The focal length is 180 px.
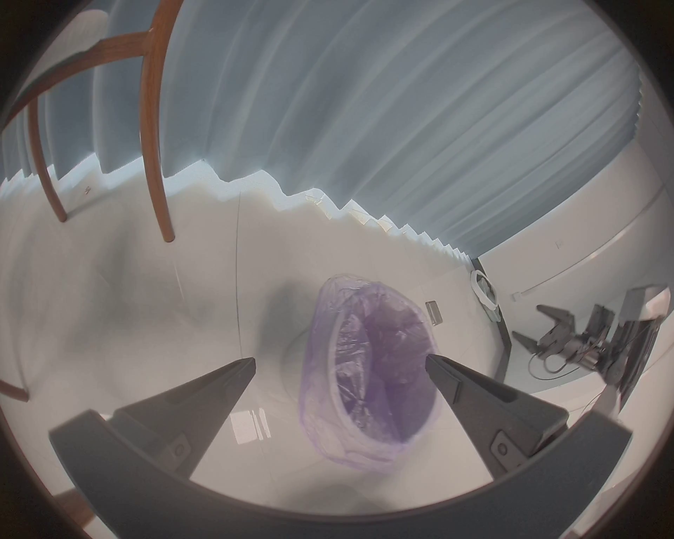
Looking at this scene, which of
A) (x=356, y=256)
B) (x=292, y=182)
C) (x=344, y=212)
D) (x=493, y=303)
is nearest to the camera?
(x=292, y=182)

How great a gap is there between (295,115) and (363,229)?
52.1 cm

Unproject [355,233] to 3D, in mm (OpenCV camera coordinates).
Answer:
(73, -150, 745)

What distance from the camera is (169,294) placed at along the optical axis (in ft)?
0.952

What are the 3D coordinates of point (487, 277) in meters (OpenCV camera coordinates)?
(1.688, 0.078, 1.694)

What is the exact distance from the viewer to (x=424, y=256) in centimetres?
104.6

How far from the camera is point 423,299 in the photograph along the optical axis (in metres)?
0.818

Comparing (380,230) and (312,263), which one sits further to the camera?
(380,230)

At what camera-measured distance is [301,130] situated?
0.427 m

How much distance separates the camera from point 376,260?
0.739m

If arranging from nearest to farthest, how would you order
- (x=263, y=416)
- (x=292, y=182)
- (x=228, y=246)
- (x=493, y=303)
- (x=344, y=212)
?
(x=263, y=416) → (x=228, y=246) → (x=292, y=182) → (x=344, y=212) → (x=493, y=303)

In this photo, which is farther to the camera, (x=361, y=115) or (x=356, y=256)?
(x=356, y=256)

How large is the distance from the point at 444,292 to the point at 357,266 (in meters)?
0.692

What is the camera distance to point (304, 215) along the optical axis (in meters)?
0.624

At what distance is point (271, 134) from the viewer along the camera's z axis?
17.13 inches

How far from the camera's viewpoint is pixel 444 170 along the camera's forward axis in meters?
0.649

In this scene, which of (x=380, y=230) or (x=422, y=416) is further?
(x=380, y=230)

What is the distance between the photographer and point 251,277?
418 mm

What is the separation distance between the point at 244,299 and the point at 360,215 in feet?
2.117

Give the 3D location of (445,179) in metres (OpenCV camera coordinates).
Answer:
(0.482, -0.403, 0.685)

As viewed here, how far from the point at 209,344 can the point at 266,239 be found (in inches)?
12.14

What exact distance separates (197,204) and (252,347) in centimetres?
40.5

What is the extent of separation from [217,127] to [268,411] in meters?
0.687
